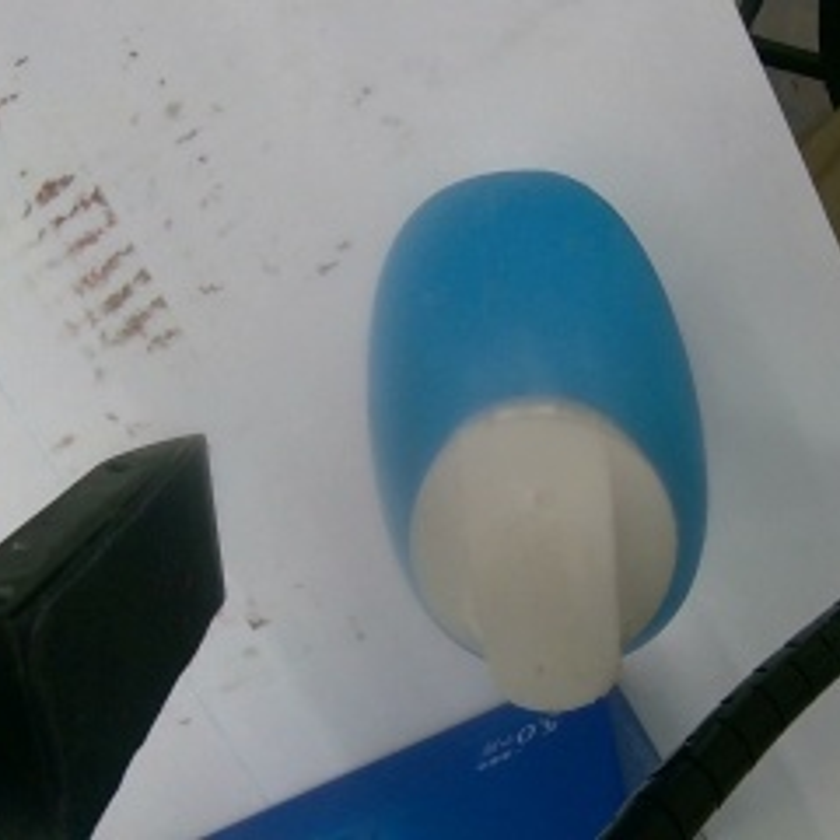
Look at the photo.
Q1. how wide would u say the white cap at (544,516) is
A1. approx. 3.3 centimetres

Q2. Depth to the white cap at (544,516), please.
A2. approx. 8.8 centimetres

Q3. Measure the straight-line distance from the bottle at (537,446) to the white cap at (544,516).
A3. approx. 1.0 centimetres

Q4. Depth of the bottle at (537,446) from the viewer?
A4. approx. 9.4 centimetres

